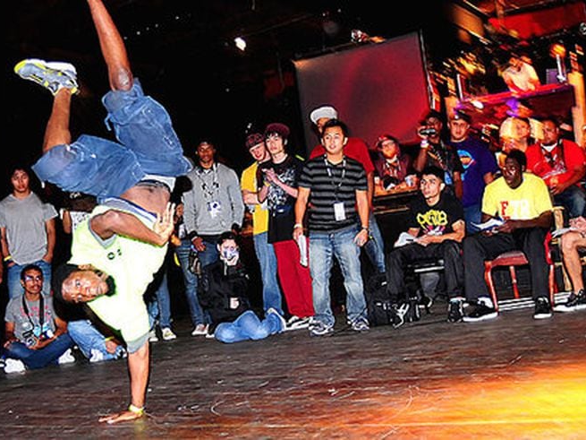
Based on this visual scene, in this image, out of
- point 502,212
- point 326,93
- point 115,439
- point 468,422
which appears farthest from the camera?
point 326,93

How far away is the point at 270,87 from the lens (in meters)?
14.2

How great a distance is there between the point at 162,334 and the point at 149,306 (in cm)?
46

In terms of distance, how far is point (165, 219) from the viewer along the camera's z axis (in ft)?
13.0

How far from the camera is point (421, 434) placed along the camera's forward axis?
9.70 feet

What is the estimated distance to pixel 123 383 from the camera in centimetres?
552

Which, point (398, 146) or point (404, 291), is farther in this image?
point (398, 146)

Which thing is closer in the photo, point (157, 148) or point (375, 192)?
point (157, 148)

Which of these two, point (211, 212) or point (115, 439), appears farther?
point (211, 212)

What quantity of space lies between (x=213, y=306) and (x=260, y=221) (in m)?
0.94

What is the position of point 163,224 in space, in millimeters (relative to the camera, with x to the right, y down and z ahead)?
(-674, 23, 3946)

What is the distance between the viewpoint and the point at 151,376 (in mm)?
5479

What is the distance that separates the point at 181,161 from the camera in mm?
4297

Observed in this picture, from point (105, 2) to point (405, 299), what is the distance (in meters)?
6.72

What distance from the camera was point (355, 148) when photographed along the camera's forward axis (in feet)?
24.4

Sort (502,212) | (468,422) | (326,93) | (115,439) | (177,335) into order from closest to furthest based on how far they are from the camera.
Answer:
(468,422) < (115,439) < (502,212) < (177,335) < (326,93)

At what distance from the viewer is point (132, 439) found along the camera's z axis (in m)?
3.64

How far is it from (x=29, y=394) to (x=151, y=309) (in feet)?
7.77

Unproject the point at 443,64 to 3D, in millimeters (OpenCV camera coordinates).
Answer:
(2337, -2420, 11719)

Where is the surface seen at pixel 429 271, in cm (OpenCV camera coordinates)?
(122, 45, 670)

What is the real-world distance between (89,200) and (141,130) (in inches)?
147

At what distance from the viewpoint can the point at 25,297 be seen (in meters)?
7.42

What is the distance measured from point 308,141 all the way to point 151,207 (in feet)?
23.6
